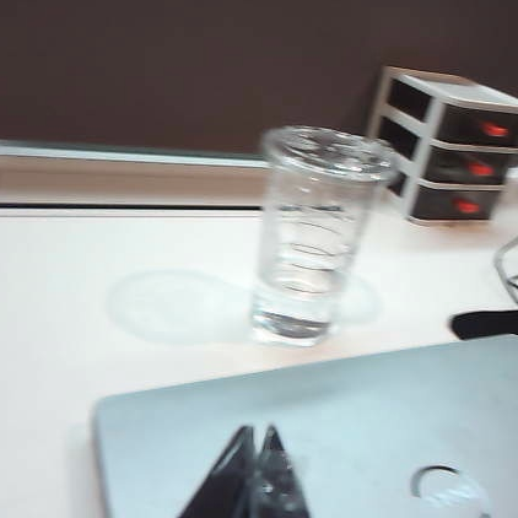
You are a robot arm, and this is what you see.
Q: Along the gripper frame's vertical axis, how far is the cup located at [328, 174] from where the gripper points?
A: It's 6.1 cm down.
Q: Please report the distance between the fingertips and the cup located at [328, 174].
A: 26.0 cm away.
